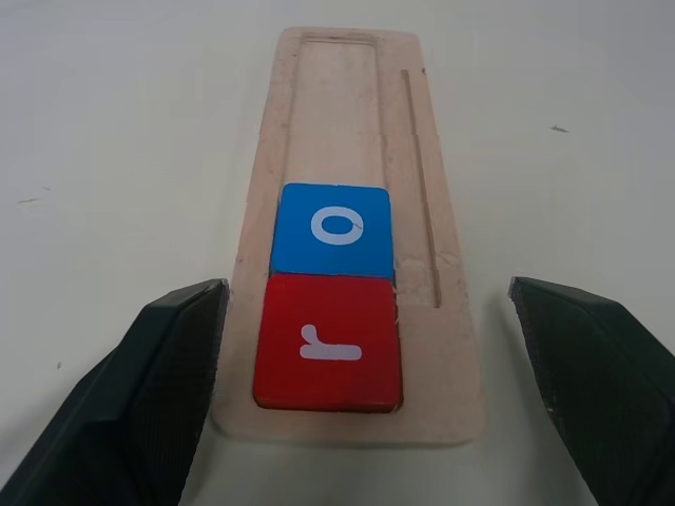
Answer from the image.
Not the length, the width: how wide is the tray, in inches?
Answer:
2.4 inches
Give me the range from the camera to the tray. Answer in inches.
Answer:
5.6 inches
